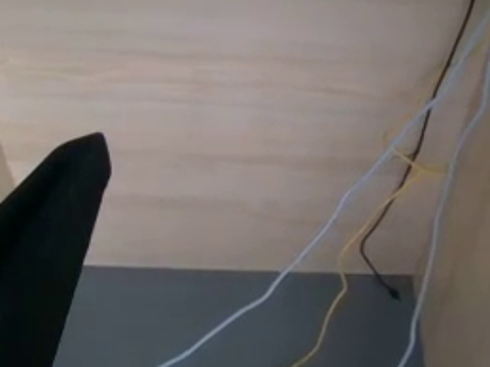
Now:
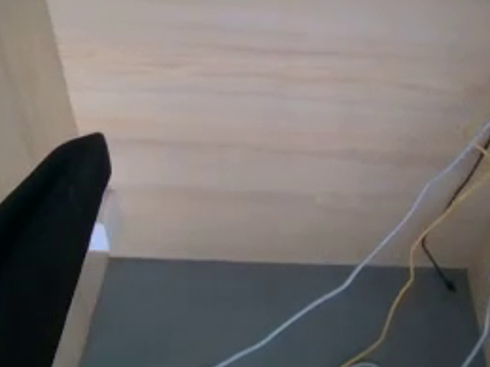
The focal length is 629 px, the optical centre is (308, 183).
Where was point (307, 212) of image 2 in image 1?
[241, 219]
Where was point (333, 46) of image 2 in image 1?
[246, 51]
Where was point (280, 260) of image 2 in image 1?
[219, 267]
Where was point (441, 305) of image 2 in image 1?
[381, 313]
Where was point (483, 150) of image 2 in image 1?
[405, 155]
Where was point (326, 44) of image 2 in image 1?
[239, 49]
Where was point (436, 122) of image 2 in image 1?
[361, 127]
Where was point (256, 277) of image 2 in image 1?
[193, 284]
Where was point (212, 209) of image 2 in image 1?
[144, 215]
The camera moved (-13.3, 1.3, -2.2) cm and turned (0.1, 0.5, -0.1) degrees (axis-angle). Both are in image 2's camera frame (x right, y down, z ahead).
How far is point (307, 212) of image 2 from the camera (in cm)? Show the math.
Match in image 1: (241, 219)
Lens distortion: small
Corrected for the turn = (241, 219) rotated by (-0.1, -0.5, 0.1) degrees = (235, 220)
Disparity in x = 235 - 307 = -72 px
Pixels from centre = 235 - 308 = -73 px
Depth = (focal length · move right - pixels from centre · move ahead) / disparity = (629 · (-13.3) - (-73) · (-2.2)) / (-72) = (-8365.7 - 160.6) / (-72) = -8526.3 / (-72) = 118.4 cm
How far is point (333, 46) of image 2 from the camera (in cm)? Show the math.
Match in image 1: (246, 51)
Lens distortion: small
Corrected for the turn = (246, 51) rotated by (-0.1, -0.5, 0.1) degrees = (241, 52)
Disparity in x = 241 - 333 = -92 px
Pixels from centre = 241 - 308 = -67 px
Depth = (focal length · move right - pixels from centre · move ahead) / disparity = (629 · (-13.3) - (-67) · (-2.2)) / (-92) = (-8365.7 - 147.4) / (-92) = -8513.1 / (-92) = 92.5 cm
